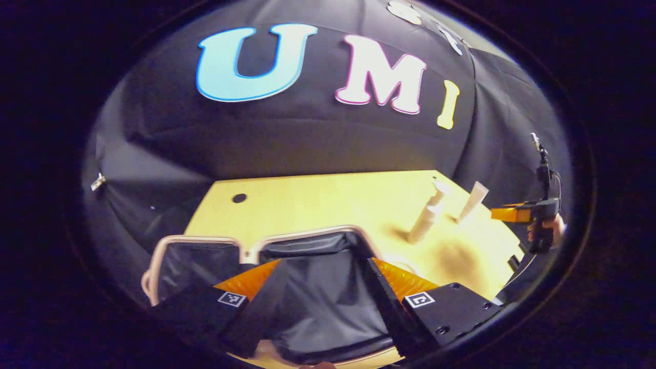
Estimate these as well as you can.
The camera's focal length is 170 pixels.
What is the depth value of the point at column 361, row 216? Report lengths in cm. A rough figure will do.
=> 48 centimeters.
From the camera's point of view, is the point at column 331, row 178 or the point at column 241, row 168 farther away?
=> The point at column 331, row 178.
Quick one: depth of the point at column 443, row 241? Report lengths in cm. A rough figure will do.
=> 39 centimeters.
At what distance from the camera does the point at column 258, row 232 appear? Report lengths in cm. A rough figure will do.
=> 38 centimeters.
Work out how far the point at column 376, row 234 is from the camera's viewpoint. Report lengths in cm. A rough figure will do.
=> 41 centimeters.
